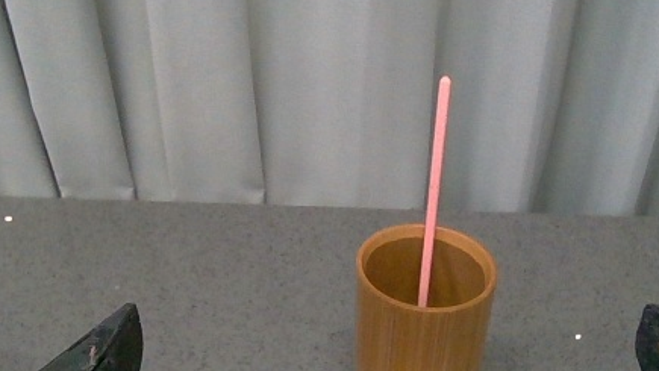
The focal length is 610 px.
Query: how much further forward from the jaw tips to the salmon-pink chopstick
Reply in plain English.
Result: I'd say 11.1 inches.
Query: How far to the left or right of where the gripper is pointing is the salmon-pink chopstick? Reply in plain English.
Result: 2.5 inches right or so.
